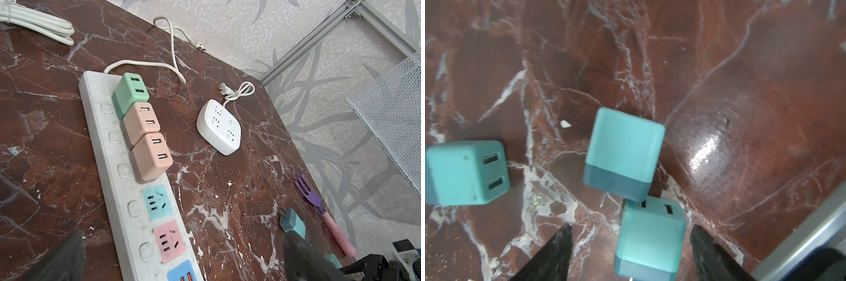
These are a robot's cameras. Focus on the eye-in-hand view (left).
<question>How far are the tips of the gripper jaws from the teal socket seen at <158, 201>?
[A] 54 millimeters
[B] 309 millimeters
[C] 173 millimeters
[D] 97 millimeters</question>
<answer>C</answer>
